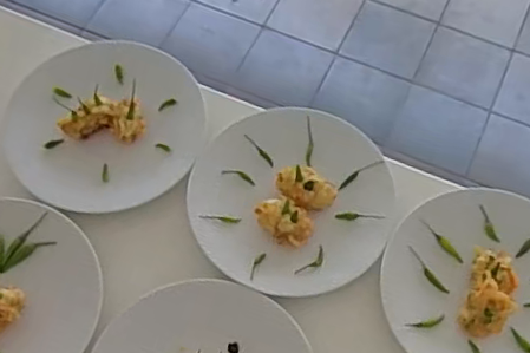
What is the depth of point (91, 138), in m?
0.680
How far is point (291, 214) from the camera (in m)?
0.656
